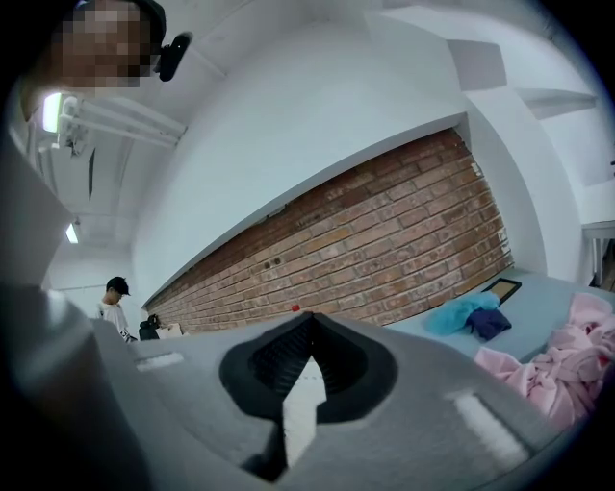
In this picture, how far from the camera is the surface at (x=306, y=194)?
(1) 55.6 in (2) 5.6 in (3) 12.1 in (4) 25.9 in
(4)
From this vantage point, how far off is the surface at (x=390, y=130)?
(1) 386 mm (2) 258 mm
(1)
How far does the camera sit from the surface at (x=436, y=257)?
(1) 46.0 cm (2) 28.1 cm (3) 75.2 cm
(1)
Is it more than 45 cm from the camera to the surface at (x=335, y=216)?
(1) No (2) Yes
(2)
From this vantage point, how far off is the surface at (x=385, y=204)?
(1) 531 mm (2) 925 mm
(1)
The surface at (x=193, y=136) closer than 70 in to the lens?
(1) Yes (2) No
(1)
